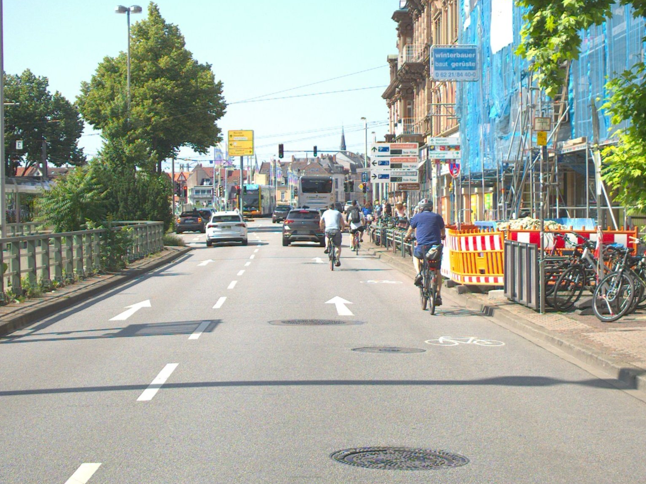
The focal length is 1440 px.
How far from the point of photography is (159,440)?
32.1 feet

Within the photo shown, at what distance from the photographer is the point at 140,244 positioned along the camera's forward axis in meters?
39.9

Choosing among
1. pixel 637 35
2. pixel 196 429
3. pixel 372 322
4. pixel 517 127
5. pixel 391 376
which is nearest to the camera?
pixel 196 429

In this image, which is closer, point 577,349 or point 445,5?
point 577,349

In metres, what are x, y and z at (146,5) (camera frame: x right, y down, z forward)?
(-9.42, -12.54, 76.85)

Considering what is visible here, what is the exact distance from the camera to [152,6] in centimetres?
7715

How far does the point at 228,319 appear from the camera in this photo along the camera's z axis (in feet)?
67.4

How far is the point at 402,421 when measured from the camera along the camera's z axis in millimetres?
10521

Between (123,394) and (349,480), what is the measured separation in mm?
4506

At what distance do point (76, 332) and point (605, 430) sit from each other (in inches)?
420

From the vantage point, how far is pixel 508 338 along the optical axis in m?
17.6

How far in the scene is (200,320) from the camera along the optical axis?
20646 mm

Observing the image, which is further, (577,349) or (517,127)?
(517,127)

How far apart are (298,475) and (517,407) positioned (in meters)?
3.66

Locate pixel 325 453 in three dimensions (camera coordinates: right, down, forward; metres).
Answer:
(0.01, 1.34, 9.16)

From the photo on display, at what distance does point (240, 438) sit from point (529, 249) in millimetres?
13713

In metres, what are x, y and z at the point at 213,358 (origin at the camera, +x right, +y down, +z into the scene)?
(-1.15, 1.22, 15.14)

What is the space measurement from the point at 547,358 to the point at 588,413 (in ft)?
13.4

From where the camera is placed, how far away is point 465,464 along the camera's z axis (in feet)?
29.3

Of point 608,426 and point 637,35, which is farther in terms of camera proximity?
point 637,35

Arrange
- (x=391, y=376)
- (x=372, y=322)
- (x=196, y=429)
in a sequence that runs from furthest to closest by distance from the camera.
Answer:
(x=372, y=322) → (x=391, y=376) → (x=196, y=429)

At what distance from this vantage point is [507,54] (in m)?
41.6

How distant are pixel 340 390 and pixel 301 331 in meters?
6.13
